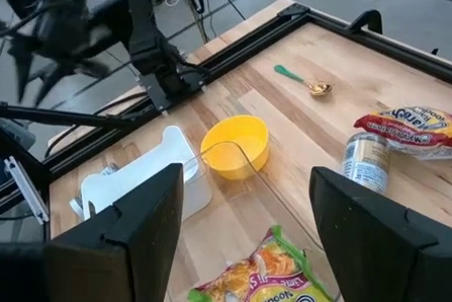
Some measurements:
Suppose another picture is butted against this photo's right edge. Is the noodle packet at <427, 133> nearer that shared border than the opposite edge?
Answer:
yes
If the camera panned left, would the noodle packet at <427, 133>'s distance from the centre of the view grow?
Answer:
yes
